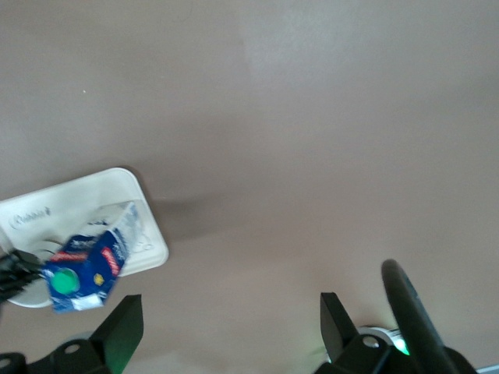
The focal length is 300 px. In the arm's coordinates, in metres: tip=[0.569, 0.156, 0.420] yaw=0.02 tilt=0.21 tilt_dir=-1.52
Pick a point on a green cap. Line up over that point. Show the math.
Green cap: at (65, 280)
Going straight down, the gripper lands at: (241, 147)
Offset right in the image ≈ -0.234 m
Offset up in the image ≈ -0.132 m
Image right, in the arm's axes = (cos(yaw), sin(yaw)) = (cos(0.02), sin(0.02)) = (1.000, 0.020)
Image up, in the arm's axes = (-sin(yaw), cos(yaw)) = (-0.020, 1.000)
Move = offset right * image right + offset up * image up = -0.234 * (1.000, 0.020) + (-0.132) * (-0.020, 1.000) = (-0.231, -0.137) m
Target = tip + move = (0.569, 0.156) + (-0.231, -0.137) = (0.338, 0.019) m
Distance to move = sqrt((-0.231)^2 + (-0.137)^2) = 0.269 m
Lined up before the move (within 0.02 m)? 0.269 >= 0.02, so no
